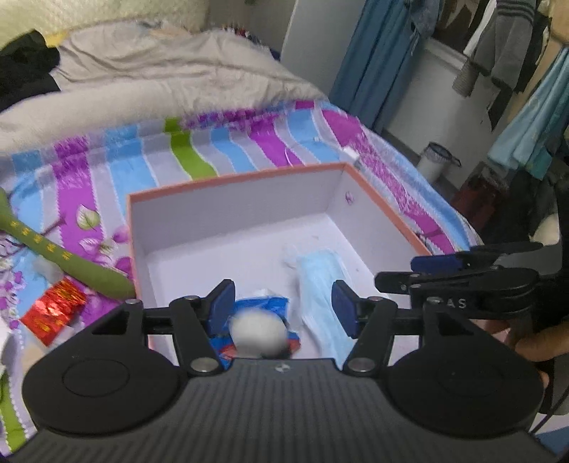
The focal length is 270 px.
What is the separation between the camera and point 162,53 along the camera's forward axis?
68.7 centimetres

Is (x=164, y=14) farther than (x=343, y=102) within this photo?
No

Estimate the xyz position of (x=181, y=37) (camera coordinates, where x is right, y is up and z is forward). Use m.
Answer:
(-0.409, 0.743, 0.814)

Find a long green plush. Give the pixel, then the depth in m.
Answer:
(68, 260), 0.285 m

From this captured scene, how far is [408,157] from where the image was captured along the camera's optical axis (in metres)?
2.02

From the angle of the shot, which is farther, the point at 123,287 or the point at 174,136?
the point at 174,136

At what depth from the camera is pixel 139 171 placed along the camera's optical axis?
454 millimetres

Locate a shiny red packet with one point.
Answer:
(53,312)

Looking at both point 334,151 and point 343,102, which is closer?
point 334,151

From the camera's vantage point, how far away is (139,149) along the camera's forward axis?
1.556 feet

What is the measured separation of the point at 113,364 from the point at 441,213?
0.66 metres

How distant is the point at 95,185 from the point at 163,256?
0.21m

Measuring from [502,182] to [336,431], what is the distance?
1.87 metres

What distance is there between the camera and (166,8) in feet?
3.82

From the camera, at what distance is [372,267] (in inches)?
16.32

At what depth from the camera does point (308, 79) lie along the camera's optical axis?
1.94m

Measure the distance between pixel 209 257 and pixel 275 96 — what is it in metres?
0.54

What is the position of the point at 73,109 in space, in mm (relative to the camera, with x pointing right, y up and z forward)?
(-463, 252, 407)

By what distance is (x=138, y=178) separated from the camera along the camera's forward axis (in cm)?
44.3
